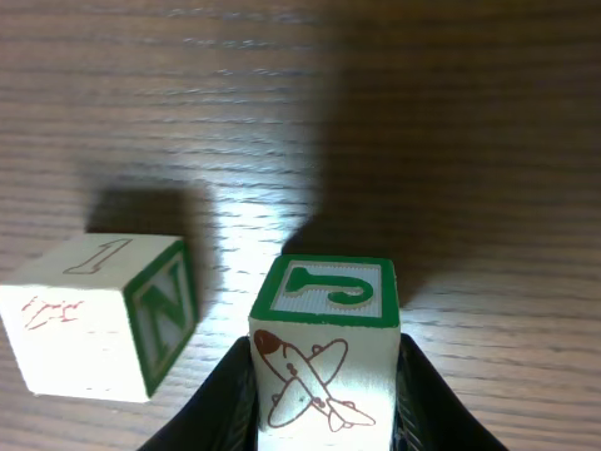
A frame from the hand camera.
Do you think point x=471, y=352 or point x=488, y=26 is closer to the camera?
Going with point x=488, y=26.
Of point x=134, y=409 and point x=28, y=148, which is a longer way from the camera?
Point x=134, y=409 is farther.
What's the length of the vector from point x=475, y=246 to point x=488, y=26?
About 4.8 cm.
